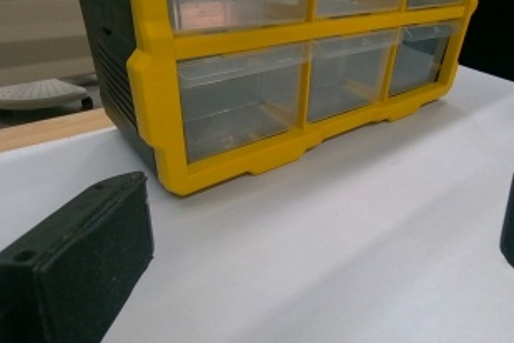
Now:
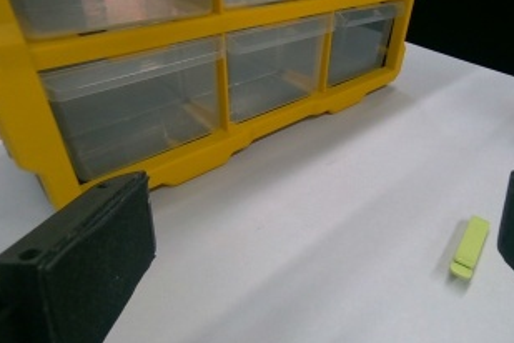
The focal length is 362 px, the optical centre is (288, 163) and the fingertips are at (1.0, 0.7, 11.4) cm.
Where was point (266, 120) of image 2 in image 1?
[335, 123]
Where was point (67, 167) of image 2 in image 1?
[181, 147]
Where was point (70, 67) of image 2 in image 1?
[197, 59]
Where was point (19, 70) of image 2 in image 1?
[164, 58]
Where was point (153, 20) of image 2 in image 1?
[259, 25]
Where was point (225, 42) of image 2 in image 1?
[312, 47]
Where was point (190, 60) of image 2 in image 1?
[285, 61]
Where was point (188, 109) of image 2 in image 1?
[265, 109]
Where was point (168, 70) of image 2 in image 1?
[268, 68]
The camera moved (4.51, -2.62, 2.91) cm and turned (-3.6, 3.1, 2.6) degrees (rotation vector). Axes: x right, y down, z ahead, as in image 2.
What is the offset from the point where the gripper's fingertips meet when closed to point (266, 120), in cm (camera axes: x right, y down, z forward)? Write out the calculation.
Match in image 1: (335, 123)
Lens distortion: small
Corrected for the turn = (335, 123) rotated by (3.6, -3.1, -2.6) degrees = (313, 98)
Parallax in x = 313 - 266 = 47 px
Pixels from centre = 313 - 288 = 25 px
Depth = (focal length * move right - pixels from centre * move ahead) / parallax = (362 * 4.51 - 25 * 2.91) / 47 = (1632.62 - 72.75) / 47 = 1559.87 / 47 = 33.2 cm
Right of the camera = (x - centre x) * depth / focal length = (266 - 288) * 33.2 / 362 = -2.0 cm
Down from the camera = (y - centre y) * depth / focal length = (120 - 163) * 33.2 / 362 = -3.9 cm
Offset = (right, down, depth) - fingertips = (-2.0, -3.9, 33.2) - (1.0, 0.7, 11.4) = (-3.0, -4.6, 21.8) cm
Between the fingers? no
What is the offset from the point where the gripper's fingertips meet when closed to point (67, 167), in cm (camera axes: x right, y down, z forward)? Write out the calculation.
Match in image 1: (181, 147)
Lens distortion: small
Corrected for the turn = (181, 147) rotated by (3.6, -3.1, -2.6) degrees = (158, 129)
Parallax in x = 158 - 67 = 91 px
Pixels from centre = 158 - 288 = -130 px
Depth = (focal length * move right - pixels from centre * move ahead) / parallax = (362 * 4.51 - (-130) * 2.91) / 91 = (1632.62 - (-378.3)) / 91 = 2010.92 / 91 = 22.1 cm
Right of the camera = (x - centre x) * depth / focal length = (67 - 288) * 22.1 / 362 = -13.5 cm
Down from the camera = (y - centre y) * depth / focal length = (167 - 163) * 22.1 / 362 = 0.2 cm
Offset = (right, down, depth) - fingertips = (-13.5, 0.2, 22.1) - (1.0, 0.7, 11.4) = (-14.5, -0.5, 10.7) cm
Between the fingers? no
